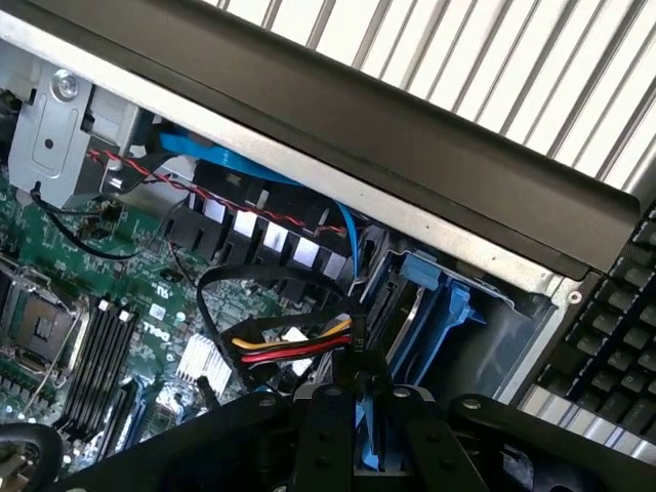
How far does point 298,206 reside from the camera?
229 millimetres

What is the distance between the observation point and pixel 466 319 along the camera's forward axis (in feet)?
0.73

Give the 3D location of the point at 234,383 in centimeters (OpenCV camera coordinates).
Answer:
(-8.2, 11.7, 35.2)

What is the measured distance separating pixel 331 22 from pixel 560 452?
32.3cm

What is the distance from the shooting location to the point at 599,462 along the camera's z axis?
7.7cm

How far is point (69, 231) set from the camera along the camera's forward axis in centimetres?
33.1

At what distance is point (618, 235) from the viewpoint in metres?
0.15

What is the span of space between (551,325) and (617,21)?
0.26 m

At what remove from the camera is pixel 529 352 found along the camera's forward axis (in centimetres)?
16.0

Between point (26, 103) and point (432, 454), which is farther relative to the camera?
point (26, 103)

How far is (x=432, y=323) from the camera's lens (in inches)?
8.62

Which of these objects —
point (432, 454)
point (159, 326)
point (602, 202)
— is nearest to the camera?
point (432, 454)

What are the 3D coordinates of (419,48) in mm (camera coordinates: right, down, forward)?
(71, -155, 308)

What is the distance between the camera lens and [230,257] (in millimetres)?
255

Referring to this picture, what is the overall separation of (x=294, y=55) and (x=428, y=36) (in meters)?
0.20

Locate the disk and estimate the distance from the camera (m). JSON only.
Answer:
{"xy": [428, 330], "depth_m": 0.219}

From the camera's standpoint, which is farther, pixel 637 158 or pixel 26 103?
pixel 637 158
